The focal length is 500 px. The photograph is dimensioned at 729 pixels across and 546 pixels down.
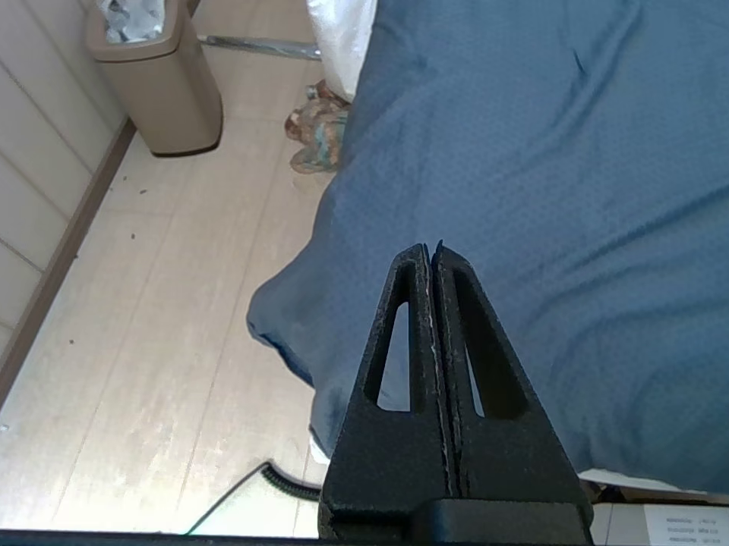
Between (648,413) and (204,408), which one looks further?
(204,408)

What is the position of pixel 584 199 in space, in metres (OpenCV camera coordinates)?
(0.171, -0.057, 0.378)

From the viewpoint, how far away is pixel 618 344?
0.348 meters

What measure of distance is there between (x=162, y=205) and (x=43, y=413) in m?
0.561

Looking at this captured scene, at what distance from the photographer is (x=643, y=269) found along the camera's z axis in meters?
0.352

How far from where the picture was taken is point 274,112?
1429 mm

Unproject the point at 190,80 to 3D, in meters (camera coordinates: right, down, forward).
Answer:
(-0.407, -0.453, 1.184)

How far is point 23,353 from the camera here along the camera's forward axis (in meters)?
1.179

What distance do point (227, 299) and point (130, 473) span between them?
1.373 feet

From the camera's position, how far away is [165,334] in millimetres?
1162

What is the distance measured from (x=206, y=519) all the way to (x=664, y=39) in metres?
1.071

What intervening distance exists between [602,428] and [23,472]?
1.155 m

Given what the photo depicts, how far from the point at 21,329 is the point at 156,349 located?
1.053 ft

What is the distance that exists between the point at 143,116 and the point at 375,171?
1.066m

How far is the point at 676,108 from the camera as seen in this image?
419 mm

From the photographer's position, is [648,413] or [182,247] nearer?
[648,413]

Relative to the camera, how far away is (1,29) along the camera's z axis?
101.1 centimetres

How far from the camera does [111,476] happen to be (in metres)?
1.032

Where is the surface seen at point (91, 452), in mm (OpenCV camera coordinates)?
(-575, 380, 1057)

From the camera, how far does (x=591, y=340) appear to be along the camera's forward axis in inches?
13.68
